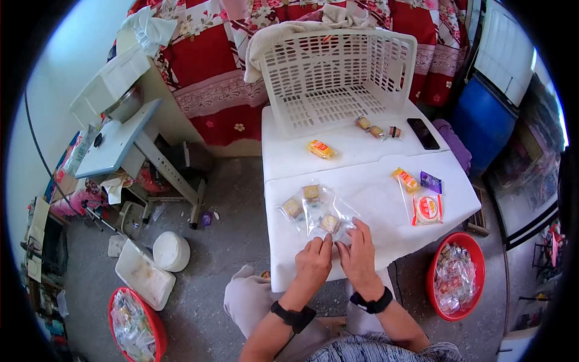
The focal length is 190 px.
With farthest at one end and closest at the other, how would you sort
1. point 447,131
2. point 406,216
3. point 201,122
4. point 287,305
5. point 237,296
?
point 201,122
point 447,131
point 406,216
point 237,296
point 287,305

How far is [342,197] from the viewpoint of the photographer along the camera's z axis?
465 mm

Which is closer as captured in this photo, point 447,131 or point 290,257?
point 290,257

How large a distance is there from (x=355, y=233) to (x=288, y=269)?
174 mm

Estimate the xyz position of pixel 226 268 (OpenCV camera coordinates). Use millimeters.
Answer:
(-317, 384, 844)

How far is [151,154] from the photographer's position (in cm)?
62.0

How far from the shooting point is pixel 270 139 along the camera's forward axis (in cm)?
62.3

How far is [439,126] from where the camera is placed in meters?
0.526

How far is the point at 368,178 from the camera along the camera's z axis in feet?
1.597

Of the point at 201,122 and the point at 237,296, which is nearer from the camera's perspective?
the point at 237,296

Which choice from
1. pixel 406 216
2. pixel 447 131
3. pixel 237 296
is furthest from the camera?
pixel 447 131

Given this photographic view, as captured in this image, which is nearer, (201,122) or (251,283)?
(251,283)

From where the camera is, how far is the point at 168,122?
81.6 cm

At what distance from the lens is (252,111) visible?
86.1 cm

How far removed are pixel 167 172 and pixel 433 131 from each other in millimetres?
1153

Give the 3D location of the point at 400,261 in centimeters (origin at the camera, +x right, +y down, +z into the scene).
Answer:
(57.3, 36.3, 78.9)

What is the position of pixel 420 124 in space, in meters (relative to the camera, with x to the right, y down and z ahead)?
(0.854, -0.440, 0.927)

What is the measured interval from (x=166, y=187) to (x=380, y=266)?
1.213 m

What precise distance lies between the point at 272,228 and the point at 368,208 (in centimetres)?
24.9

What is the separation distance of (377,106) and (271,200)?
555 millimetres

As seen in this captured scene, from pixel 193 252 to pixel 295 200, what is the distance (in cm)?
75.4

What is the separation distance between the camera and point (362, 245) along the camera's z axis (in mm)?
334

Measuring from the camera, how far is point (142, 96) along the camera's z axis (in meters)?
0.556
